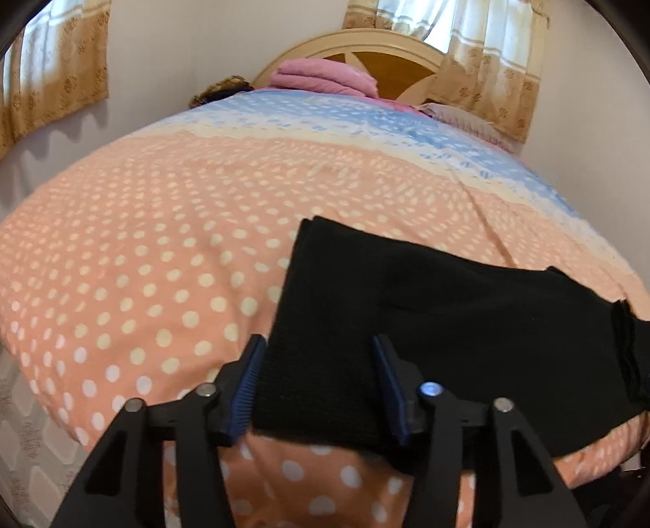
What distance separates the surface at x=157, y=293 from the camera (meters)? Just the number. 0.128
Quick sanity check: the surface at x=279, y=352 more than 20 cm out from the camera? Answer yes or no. no
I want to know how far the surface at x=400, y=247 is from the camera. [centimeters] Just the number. 15.6
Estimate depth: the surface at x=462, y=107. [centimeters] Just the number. 133.7
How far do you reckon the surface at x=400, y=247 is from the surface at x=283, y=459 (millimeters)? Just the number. 132
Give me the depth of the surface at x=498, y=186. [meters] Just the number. 0.417
